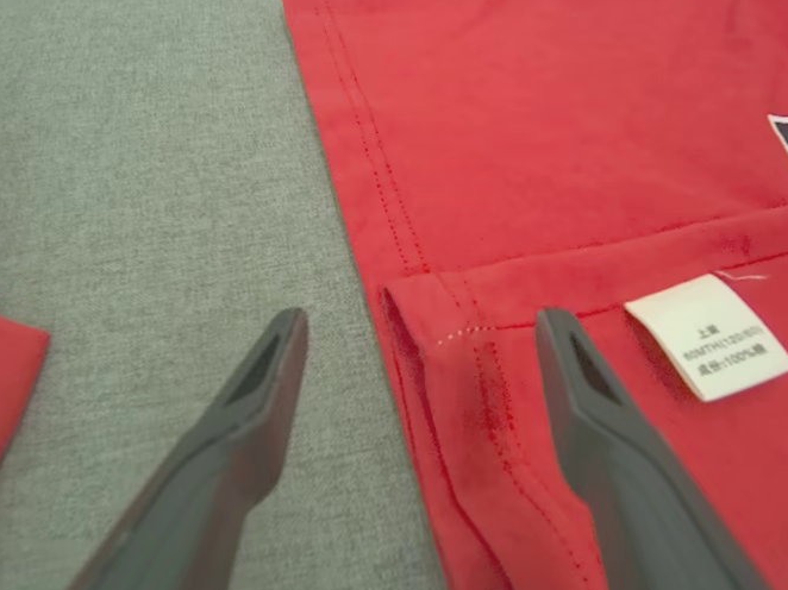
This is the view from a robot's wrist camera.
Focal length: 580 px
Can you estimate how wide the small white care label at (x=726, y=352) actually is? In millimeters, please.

Probably around 29 mm.

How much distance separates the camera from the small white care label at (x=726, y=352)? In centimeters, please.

13 cm, roughly.

